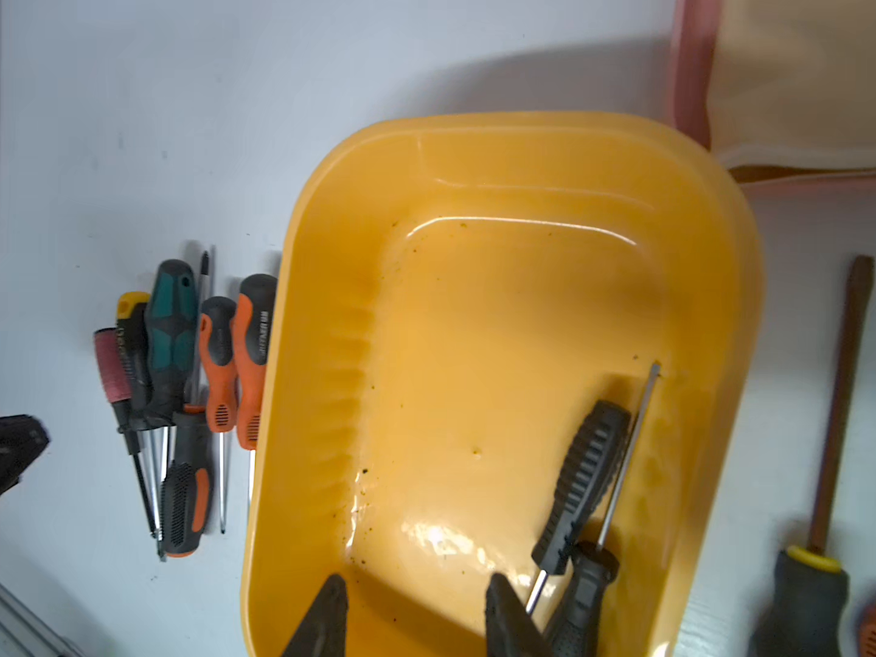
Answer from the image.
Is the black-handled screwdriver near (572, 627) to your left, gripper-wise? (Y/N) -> N
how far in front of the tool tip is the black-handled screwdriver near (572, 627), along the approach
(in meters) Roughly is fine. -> 0.04
